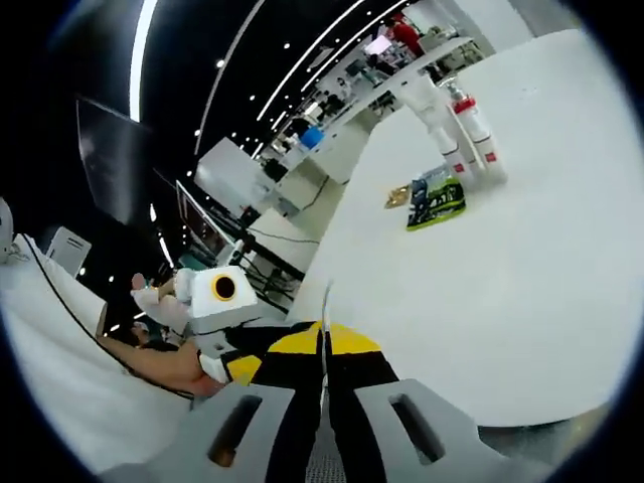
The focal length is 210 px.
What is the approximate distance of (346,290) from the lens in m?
0.386

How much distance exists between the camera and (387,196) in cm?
48.0

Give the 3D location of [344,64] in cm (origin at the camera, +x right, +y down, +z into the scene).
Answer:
(52.5, -442.6, 410.6)

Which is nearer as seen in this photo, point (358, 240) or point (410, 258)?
point (410, 258)

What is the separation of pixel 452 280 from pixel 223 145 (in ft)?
17.185

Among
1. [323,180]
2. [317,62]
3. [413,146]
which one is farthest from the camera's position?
[317,62]

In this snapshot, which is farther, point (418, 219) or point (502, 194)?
point (418, 219)

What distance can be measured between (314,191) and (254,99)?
9.233 feet

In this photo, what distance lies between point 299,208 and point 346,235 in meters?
3.532

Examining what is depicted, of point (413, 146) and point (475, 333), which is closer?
point (475, 333)

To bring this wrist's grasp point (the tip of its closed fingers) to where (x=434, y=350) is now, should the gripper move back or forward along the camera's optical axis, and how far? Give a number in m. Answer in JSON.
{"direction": "forward", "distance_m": 0.060}

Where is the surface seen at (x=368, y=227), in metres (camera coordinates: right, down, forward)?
(0.098, -0.021, 0.460)

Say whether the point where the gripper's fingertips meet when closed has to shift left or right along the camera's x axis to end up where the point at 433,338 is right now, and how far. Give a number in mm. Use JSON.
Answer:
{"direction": "right", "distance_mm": 112}

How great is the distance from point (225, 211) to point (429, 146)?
5.278 meters

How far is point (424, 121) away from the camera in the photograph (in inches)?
9.93

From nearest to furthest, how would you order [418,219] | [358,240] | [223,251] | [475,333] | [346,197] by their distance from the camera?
[475,333]
[418,219]
[358,240]
[223,251]
[346,197]

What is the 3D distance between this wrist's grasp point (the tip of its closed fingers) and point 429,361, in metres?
0.142

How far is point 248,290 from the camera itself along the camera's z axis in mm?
213

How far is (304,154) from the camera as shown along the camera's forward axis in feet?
10.286

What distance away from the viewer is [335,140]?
2610mm

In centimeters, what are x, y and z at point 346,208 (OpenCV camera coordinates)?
(6.7, -8.5, 62.4)

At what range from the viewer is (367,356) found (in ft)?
0.253

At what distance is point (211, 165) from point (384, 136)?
14.555 feet

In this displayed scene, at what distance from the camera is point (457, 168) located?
0.846 ft

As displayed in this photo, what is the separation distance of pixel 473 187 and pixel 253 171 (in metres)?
4.839

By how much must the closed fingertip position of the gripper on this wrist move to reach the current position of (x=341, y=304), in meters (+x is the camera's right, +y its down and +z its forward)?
(0.020, 0.065, 0.242)

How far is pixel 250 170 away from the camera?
4.474m
